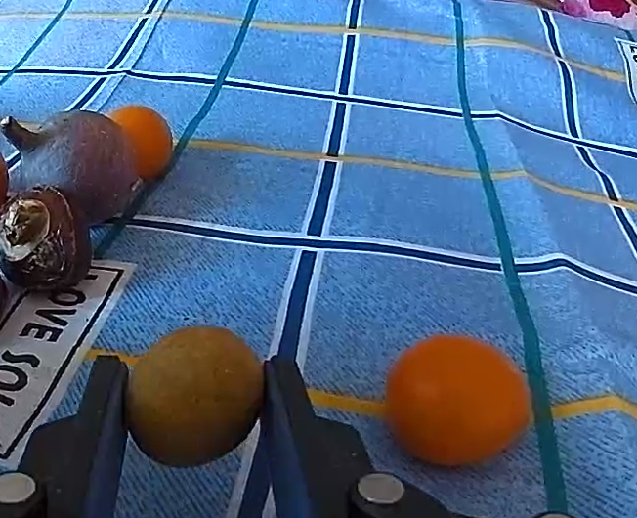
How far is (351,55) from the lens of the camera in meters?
0.394

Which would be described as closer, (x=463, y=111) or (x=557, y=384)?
(x=557, y=384)

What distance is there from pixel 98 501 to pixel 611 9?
347.7 centimetres

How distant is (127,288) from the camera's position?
198 millimetres

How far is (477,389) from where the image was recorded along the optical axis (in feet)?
0.466

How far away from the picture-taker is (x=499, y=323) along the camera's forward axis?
196 millimetres

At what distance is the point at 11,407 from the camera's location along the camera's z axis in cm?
14.7

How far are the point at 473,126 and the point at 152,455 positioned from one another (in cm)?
29.0

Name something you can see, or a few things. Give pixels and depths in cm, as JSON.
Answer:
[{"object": "purple-grey fruit", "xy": [80, 163], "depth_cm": 20.4}, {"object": "blue checked cloth", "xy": [476, 181], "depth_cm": 28.7}, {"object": "orange", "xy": [458, 401], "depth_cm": 14.1}, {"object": "yellow-brown round fruit", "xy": [194, 410], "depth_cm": 10.3}]

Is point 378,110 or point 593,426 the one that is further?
point 378,110

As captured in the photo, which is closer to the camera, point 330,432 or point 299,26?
point 330,432

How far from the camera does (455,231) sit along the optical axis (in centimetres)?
24.7

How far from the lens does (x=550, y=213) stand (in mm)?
266

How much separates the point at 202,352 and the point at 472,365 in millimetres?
71

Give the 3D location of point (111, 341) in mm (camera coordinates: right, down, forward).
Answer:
(-63, 26, 176)

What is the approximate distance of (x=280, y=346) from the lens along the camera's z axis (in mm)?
183

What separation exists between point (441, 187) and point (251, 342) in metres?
0.137

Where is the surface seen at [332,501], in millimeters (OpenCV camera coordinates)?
(3, 34, 80)
